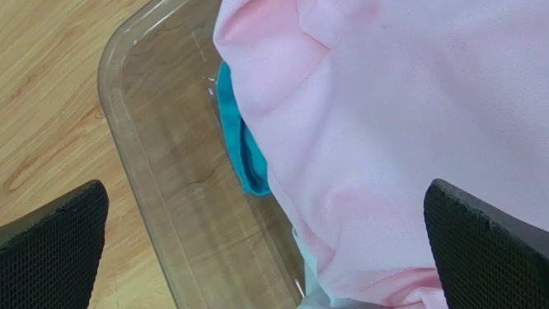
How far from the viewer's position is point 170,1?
13.66 inches

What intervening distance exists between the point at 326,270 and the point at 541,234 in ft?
0.701

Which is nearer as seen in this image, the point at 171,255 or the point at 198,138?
the point at 171,255

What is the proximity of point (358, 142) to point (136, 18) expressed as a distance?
183 mm

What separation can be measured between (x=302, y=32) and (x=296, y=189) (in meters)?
0.091

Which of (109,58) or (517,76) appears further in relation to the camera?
(109,58)

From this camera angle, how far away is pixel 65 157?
49.3 cm

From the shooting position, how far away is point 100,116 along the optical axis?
48.0cm

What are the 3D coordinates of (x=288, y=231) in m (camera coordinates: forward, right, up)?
(0.394, 0.010, -0.056)

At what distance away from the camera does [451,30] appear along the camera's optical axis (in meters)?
0.229

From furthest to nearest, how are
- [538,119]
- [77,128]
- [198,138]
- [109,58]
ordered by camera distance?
[77,128] → [198,138] → [109,58] → [538,119]

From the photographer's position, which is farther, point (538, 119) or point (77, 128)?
point (77, 128)

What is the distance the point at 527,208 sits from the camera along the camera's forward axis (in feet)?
0.717

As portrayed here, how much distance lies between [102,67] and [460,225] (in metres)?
0.306

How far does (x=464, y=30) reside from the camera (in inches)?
8.90

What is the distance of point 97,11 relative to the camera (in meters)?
0.495

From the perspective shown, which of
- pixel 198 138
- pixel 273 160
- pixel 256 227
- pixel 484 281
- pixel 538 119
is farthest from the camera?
pixel 198 138

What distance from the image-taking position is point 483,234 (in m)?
0.106

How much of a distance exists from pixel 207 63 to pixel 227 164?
8.5 cm

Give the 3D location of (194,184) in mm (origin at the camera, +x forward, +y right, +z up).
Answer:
(433, -65, -24)

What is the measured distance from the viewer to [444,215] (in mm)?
130

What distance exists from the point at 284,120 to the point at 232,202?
0.136m

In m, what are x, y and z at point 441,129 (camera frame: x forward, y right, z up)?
(0.240, 0.075, 0.011)
